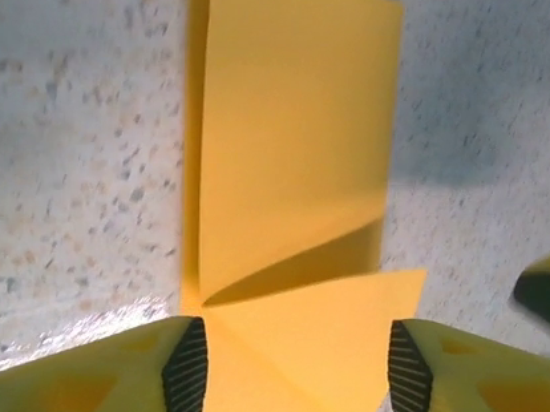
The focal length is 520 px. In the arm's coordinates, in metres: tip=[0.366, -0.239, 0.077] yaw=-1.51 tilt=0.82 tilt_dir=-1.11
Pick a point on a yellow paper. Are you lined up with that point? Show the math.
Yellow paper: pixel (292, 59)
Where the gripper would land, going straight down: (126, 246)
Gap right in the picture ≈ 0.060 m
Gap up in the picture ≈ 0.050 m
Picture right, in the arm's axes = (cos(yaw), sin(yaw)) = (cos(-1.51), sin(-1.51)) = (0.061, -0.998)
Picture up, in the arm's axes = (-sin(yaw), cos(yaw)) = (0.998, 0.061)
Move = gap right × picture right + gap up × picture up = 0.060 × (0.061, -0.998) + 0.050 × (0.998, 0.061) = (0.054, -0.057) m
Goal = tip + move = (0.366, -0.239) + (0.054, -0.057) = (0.420, -0.296) m
Length of the move = √(0.054² + (-0.057)²) = 0.079 m
Lined up (within 0.02 m)? 0.079 ≥ 0.02, so no
